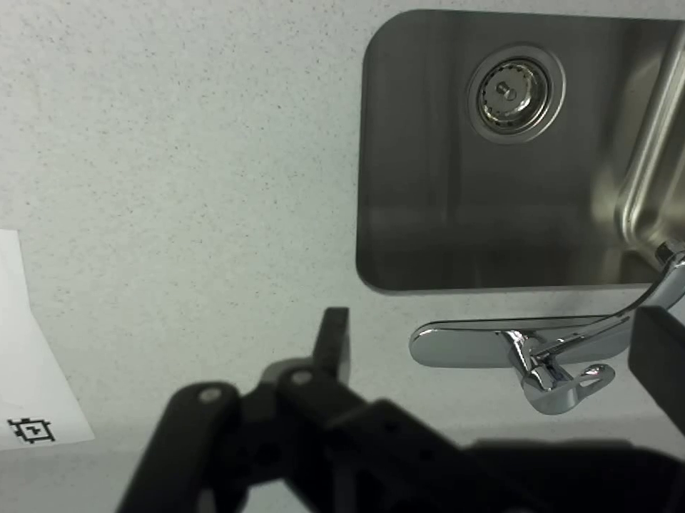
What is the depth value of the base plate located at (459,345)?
56 cm.

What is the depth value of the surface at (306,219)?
48 cm.

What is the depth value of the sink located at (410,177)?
62 cm.

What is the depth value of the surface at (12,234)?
47 cm.

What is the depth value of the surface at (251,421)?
11 cm.

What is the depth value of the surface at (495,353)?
57 cm.

